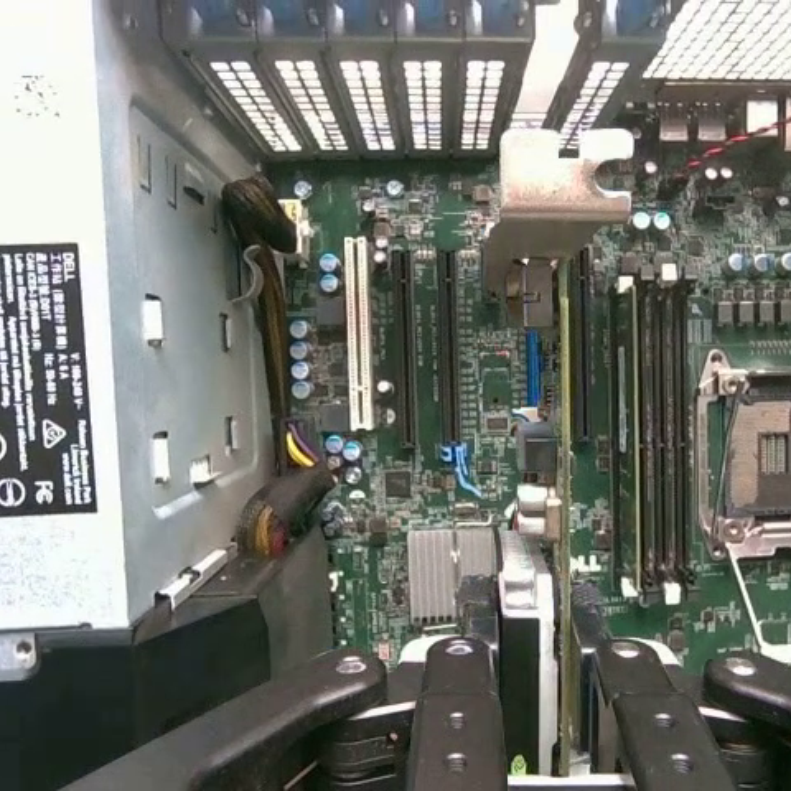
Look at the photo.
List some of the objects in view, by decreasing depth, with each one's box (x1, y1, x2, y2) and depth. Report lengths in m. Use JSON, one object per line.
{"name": "black RAM slot", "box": [649, 288, 674, 580], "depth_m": 0.313}
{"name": "black RAM slot", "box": [661, 283, 690, 583], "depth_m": 0.311}
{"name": "black RAM slot", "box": [636, 282, 664, 590], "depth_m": 0.308}
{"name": "black RAM slot", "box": [570, 247, 592, 442], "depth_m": 0.302}
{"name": "black RAM slot", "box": [608, 290, 633, 580], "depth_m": 0.301}
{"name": "black RAM slot", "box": [437, 250, 461, 445], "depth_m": 0.296}
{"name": "black RAM slot", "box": [391, 250, 419, 450], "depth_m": 0.292}
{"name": "white expansion slot", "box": [344, 237, 374, 430], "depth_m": 0.286}
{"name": "black cable bundle", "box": [237, 466, 336, 555], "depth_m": 0.233}
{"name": "black cable bundle", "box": [221, 175, 297, 468], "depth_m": 0.229}

